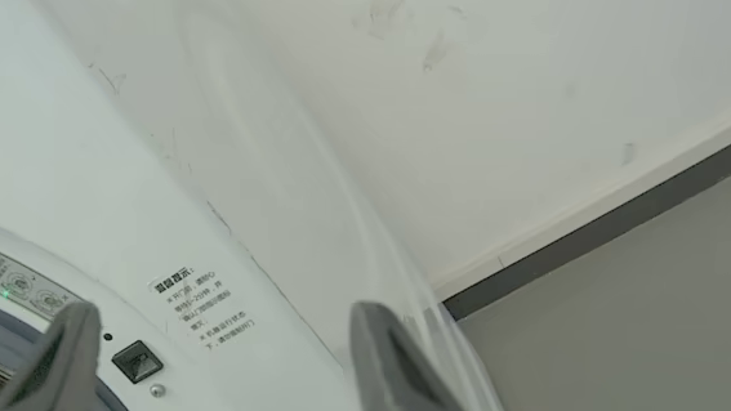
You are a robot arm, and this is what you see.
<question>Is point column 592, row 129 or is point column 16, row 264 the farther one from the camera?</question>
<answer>Point column 592, row 129</answer>
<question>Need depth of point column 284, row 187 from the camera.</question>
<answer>~0.454 metres</answer>
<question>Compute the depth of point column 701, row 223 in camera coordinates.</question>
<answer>~0.943 metres</answer>
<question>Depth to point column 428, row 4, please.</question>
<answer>~0.868 metres</answer>
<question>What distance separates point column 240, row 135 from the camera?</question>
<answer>~0.425 metres</answer>
